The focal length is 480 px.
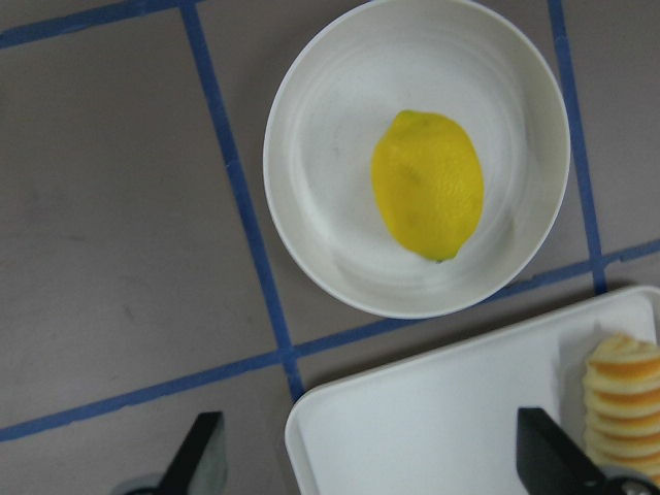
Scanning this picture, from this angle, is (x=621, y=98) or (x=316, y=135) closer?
(x=316, y=135)

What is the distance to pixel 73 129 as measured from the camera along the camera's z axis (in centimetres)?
29.4

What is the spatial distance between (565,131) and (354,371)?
215mm

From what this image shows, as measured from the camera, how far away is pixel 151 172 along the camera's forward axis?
305 mm

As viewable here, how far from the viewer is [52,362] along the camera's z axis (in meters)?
0.318

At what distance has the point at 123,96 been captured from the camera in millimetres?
295

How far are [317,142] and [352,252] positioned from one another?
0.076 meters

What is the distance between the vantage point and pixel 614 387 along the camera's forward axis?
33.6 cm

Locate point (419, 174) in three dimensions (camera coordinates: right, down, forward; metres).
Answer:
(0.047, -0.040, 0.262)

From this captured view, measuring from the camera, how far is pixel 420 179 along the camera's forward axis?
0.860 feet

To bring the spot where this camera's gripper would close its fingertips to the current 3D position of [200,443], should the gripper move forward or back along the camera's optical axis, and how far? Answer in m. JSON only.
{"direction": "back", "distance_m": 0.035}

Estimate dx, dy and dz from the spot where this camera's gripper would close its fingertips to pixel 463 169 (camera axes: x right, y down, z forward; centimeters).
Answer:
(6.0, -10.0, 10.3)

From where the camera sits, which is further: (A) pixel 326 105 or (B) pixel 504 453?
(B) pixel 504 453

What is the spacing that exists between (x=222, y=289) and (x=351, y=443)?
0.490 feet

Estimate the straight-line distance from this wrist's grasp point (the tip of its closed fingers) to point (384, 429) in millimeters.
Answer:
211

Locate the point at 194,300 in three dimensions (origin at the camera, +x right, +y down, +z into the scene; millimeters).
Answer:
(-93, 36, 323)

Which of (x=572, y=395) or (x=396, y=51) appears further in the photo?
(x=572, y=395)

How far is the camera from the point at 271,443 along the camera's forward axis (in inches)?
13.73

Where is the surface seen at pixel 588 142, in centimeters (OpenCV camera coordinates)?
(18.1, -7.4, 33.8)

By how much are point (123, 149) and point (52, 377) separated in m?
0.161

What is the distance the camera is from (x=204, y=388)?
33.5 centimetres

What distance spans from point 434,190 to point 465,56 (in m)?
0.108

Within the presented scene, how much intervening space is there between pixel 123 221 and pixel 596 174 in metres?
0.327

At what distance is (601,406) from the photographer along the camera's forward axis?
34.2cm

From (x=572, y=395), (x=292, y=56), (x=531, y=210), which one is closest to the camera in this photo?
(x=292, y=56)

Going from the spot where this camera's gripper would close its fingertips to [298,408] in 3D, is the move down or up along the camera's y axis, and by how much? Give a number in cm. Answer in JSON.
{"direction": "down", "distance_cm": 5.7}

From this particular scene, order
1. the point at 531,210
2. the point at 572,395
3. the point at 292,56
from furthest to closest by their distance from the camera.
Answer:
1. the point at 572,395
2. the point at 531,210
3. the point at 292,56
